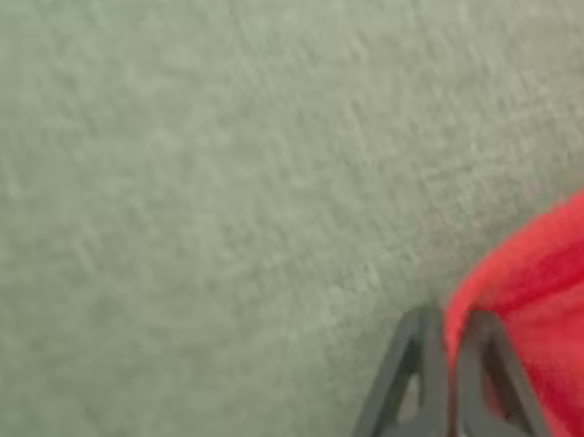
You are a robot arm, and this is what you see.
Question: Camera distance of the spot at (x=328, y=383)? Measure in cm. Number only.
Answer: 10.6

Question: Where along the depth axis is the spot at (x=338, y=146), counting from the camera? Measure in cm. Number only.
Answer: 11.7

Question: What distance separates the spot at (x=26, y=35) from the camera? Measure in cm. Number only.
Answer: 11.6

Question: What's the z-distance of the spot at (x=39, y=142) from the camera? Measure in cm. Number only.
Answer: 11.1

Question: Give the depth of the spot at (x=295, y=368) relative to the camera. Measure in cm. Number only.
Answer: 10.6

